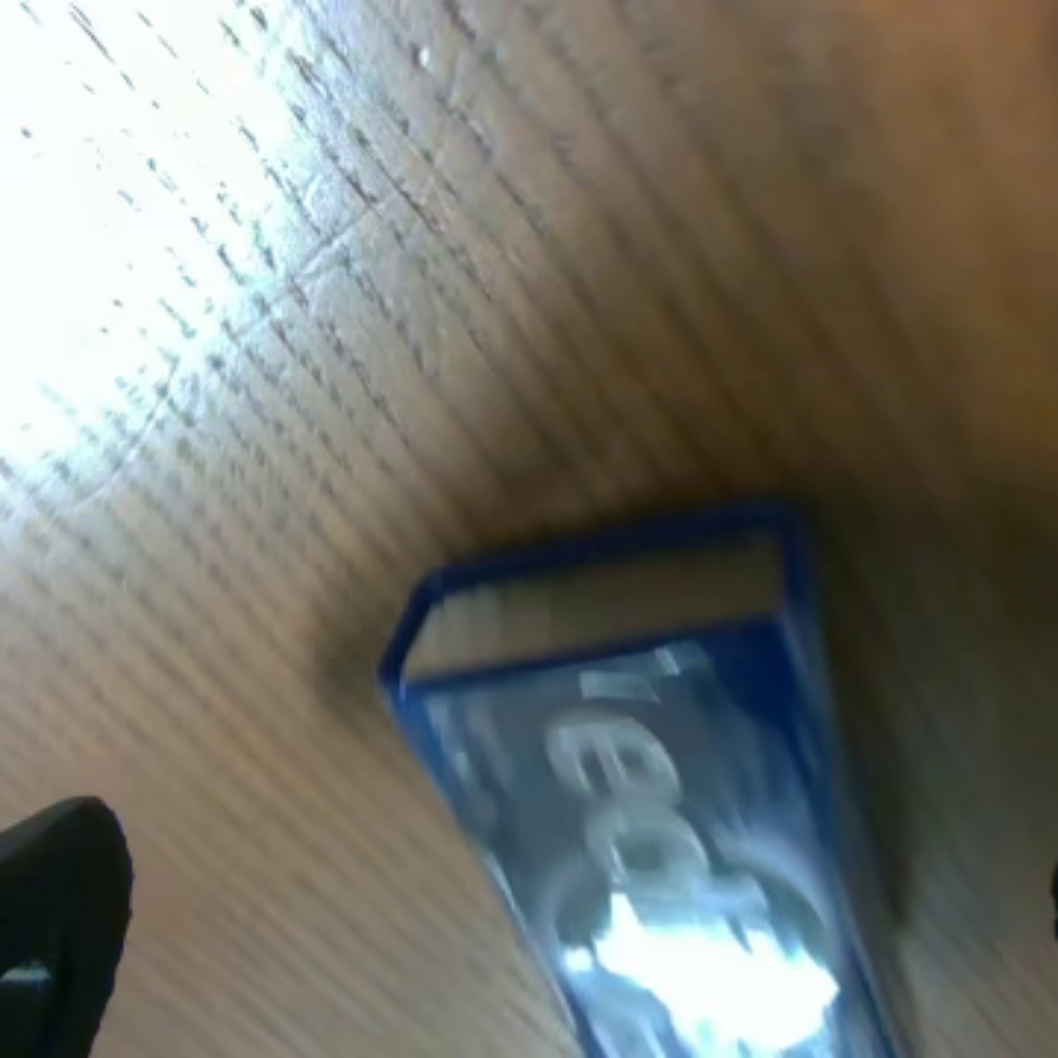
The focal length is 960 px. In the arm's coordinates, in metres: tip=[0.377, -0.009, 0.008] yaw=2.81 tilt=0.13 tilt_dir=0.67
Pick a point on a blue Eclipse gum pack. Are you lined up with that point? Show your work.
Blue Eclipse gum pack: pixel (606, 695)
Spot straight below the gripper: (585, 874)
Offset right in the image ≈ 0.002 m
Offset up in the image ≈ 0.024 m
Image right, in the arm's axes = (cos(yaw), sin(yaw)) = (cos(2.81), sin(2.81)) = (-0.946, 0.326)
Image up, in the arm's axes = (-sin(yaw), cos(yaw)) = (-0.326, -0.946)
Move = offset right · image right + offset up · image up = 0.002 · (-0.946, 0.326) + 0.024 · (-0.326, -0.946) = (-0.010, -0.022) m
New position = tip + move = (0.377, -0.009) + (-0.010, -0.022) = (0.367, -0.031) m
Length of the move = √((-0.010)² + (-0.022)²) = 0.024 m
Lined up (within 0.02 m)? 0.024 ≥ 0.02, so no
